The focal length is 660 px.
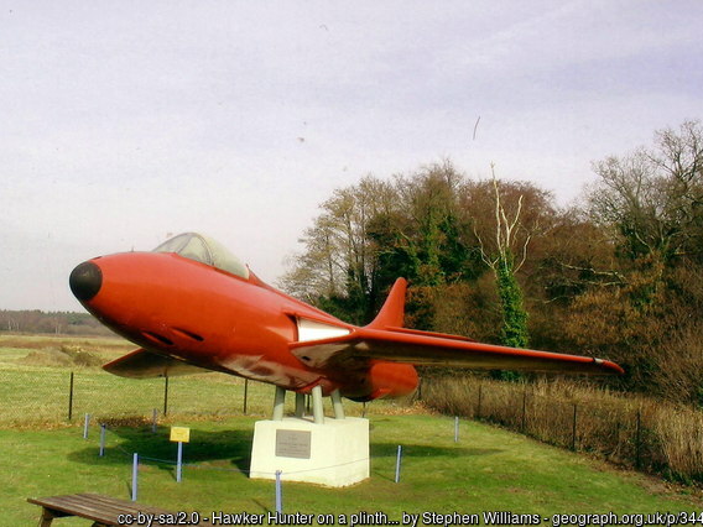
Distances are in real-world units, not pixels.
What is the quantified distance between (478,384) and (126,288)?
18737 mm

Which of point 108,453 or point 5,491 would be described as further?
point 108,453

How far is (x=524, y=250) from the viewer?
34385 millimetres

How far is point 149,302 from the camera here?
8.49 m

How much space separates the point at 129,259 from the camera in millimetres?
8487

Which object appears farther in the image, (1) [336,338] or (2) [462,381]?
(2) [462,381]

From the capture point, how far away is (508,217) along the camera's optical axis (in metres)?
38.0

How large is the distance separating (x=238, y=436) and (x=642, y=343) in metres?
15.3

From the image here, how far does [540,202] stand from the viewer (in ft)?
140

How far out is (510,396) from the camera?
2199 centimetres

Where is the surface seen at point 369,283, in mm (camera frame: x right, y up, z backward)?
(1109, -1268, -41039)

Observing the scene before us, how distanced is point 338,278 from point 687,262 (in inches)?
820

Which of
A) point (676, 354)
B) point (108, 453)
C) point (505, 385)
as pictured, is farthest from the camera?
point (505, 385)

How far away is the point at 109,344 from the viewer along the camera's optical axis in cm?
6809

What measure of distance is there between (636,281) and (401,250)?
14.1 m

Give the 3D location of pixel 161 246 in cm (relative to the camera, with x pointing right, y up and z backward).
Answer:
(-278, 24, -961)

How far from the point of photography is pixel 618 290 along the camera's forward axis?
84.8 ft

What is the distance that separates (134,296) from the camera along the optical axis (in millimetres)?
8302

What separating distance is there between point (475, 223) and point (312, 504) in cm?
2679

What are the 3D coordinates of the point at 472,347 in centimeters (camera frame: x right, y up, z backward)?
(201, -139, -1107)

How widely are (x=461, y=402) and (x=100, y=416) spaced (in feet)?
41.6

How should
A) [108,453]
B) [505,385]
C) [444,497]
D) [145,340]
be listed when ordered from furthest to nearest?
[505,385] → [108,453] → [444,497] → [145,340]

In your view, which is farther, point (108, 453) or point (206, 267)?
point (108, 453)
